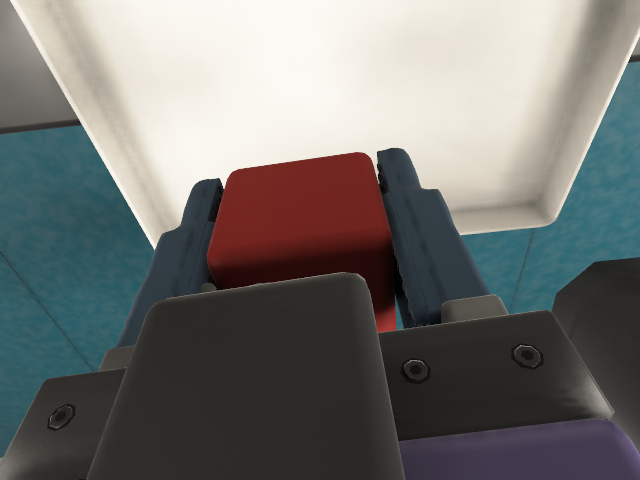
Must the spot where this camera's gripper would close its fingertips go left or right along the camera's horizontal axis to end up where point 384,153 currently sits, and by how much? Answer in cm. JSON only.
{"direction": "right", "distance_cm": 2.8}

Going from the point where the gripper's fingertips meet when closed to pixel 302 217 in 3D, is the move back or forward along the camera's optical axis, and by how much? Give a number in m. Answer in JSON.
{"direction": "back", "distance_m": 0.040}

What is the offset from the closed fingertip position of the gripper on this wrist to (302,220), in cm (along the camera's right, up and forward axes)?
(0.1, -1.1, -4.1)

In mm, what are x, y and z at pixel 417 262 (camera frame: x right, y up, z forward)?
(24, -5, 101)

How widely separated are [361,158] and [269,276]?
0.05 metres

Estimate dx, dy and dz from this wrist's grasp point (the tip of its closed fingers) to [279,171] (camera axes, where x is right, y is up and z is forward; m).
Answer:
(-0.008, 0.006, -0.018)

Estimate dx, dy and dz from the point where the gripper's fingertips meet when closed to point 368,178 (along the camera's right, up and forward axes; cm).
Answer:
(2.1, 0.2, -2.8)

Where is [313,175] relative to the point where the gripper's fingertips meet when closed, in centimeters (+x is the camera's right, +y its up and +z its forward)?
(0.4, 0.4, -2.3)

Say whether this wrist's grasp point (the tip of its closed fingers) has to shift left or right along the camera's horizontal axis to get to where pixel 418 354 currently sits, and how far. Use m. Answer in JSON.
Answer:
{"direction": "right", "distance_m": 0.022}

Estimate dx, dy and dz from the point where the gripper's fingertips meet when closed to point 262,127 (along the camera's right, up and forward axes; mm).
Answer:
(-36, 66, 147)

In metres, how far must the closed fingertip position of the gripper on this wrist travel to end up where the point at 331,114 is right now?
0.16

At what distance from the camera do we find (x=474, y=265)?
0.10 m

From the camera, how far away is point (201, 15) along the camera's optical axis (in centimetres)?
24.8

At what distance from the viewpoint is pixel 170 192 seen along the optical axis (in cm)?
34.4

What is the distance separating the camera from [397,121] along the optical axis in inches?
12.10

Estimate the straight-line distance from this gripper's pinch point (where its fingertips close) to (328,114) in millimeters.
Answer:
161

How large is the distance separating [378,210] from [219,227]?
1.81 inches

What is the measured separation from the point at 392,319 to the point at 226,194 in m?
0.07

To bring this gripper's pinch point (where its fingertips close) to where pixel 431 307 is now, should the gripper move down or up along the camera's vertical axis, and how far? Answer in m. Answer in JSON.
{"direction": "down", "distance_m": 0.031}

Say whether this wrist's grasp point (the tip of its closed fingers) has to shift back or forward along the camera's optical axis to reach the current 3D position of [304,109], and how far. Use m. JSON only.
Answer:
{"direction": "forward", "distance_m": 0.139}
